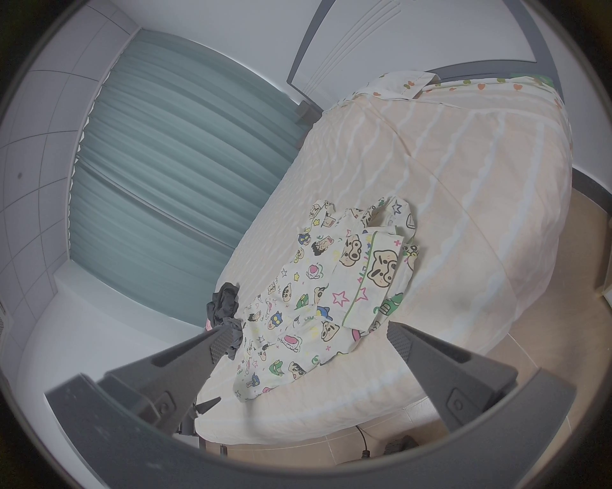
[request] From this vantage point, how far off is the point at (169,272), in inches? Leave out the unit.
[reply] 67.2
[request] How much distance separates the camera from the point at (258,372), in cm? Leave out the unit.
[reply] 34.7
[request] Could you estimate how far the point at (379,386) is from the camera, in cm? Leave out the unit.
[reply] 16.7
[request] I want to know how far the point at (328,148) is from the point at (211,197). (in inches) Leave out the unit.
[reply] 57.4
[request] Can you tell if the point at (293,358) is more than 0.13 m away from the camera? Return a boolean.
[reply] true
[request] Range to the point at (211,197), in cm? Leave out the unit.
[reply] 154.6
